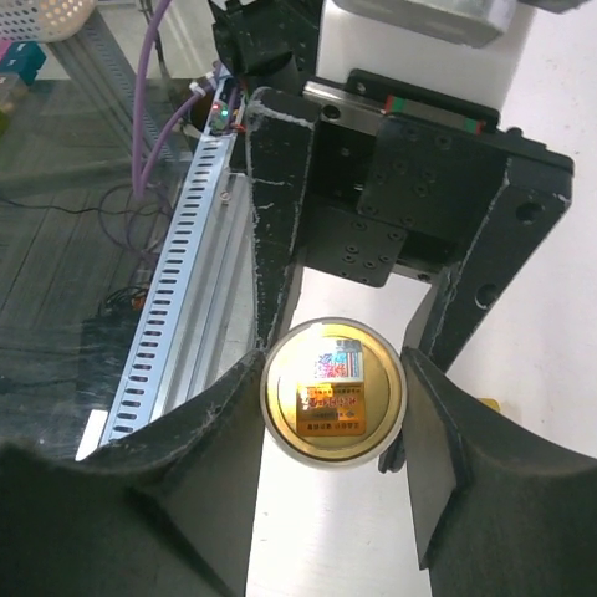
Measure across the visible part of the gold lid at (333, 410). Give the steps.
Actual size: about 3.9 cm
Edge pixels: (333, 319), (333, 465)
Size in the image = 465 - 319 = 146 px
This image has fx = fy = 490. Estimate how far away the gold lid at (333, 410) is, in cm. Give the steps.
Distance from the camera = focal length * actual size / size in the image = 490 * 3.9 / 146 = 13.1 cm
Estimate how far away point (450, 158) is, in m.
0.151
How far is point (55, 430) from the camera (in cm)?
41.6
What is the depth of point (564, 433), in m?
0.365
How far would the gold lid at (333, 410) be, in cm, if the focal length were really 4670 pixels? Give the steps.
Distance from the camera = focal length * actual size / size in the image = 4670 * 3.9 / 146 = 124.7 cm
